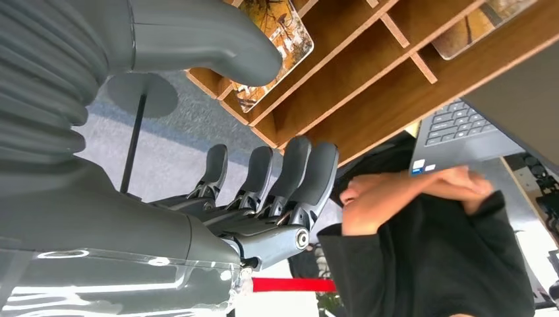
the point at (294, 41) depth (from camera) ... 121 mm.
